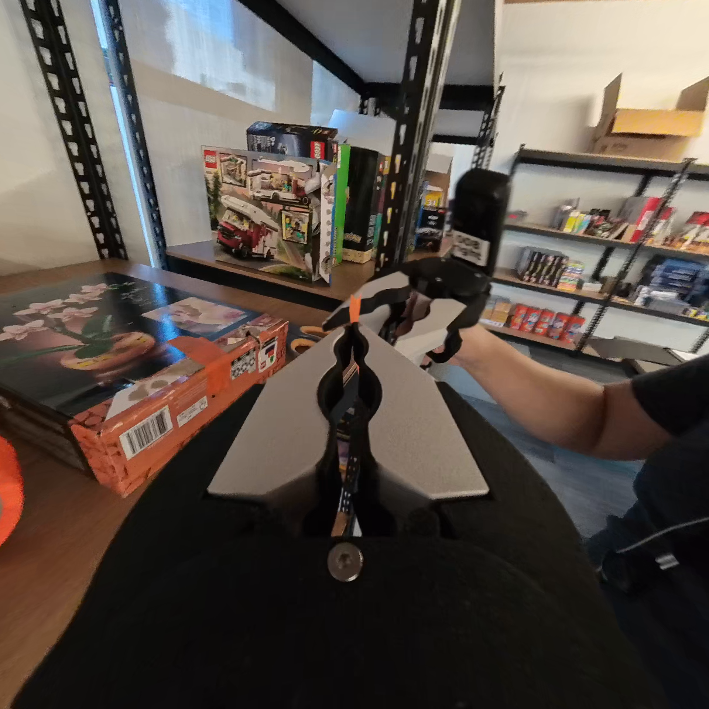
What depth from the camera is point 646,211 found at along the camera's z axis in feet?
8.355

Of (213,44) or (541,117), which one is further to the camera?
(541,117)

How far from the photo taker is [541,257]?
298.6 cm

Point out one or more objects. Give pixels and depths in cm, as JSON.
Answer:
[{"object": "black metal rack", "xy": [414, 134], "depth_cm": 34.1}]

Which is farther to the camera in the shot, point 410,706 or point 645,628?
point 645,628

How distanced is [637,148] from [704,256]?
1.086 metres

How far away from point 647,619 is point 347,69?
5.648 ft

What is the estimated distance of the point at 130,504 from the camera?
0.194m

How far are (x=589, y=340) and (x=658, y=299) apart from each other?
1.505 metres

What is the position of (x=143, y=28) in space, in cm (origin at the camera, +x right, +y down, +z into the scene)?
(-41.0, -63.2, 57.8)

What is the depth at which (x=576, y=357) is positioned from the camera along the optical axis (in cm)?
321.0

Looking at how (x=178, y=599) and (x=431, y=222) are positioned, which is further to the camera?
(x=431, y=222)

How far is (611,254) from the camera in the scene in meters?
3.179

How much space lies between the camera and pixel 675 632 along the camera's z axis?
200 millimetres

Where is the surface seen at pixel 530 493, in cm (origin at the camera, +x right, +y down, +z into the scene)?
(3.8, 3.0, 6.4)

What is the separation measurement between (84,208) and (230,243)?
0.261 metres

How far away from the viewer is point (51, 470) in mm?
208

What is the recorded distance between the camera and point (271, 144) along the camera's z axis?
604 mm
